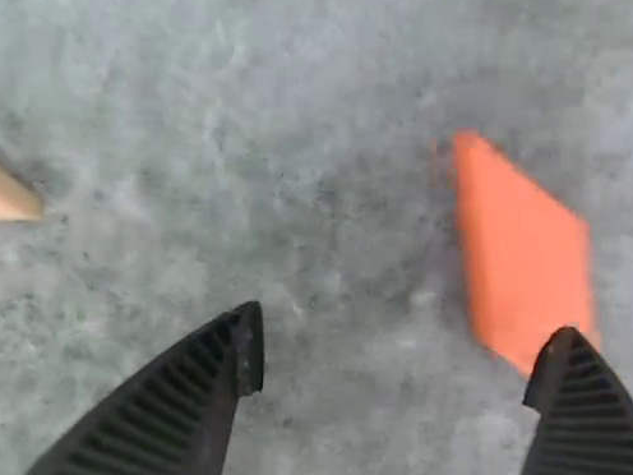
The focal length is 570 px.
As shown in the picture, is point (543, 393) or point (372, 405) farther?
point (372, 405)

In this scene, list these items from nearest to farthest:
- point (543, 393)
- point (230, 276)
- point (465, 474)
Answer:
point (543, 393) < point (230, 276) < point (465, 474)

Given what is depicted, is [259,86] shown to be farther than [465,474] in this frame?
No

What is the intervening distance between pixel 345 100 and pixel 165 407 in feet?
0.233

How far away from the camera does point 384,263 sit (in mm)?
133

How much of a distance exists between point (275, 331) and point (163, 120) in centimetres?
5.2

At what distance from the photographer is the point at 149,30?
0.112 meters

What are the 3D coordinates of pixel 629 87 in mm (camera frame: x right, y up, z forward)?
(74, 35, 137)

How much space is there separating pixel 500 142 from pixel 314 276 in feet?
0.172

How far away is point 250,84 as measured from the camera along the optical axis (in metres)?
0.118

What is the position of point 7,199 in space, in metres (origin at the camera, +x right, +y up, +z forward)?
(-0.058, 0.007, 0.107)

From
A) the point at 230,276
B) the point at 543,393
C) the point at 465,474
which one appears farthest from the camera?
the point at 465,474

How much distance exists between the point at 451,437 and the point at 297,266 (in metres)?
0.062

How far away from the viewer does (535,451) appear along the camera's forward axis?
8.9 cm

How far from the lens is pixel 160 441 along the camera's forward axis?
8.8cm

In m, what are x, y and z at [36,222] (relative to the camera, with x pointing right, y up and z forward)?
(-0.056, 0.003, 0.115)

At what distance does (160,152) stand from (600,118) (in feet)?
0.332

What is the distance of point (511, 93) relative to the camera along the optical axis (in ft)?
0.428

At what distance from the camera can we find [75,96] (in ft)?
0.366

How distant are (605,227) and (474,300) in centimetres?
4.0

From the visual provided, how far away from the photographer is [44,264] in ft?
0.386

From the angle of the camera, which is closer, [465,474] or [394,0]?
[394,0]

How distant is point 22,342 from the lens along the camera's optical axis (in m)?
0.120
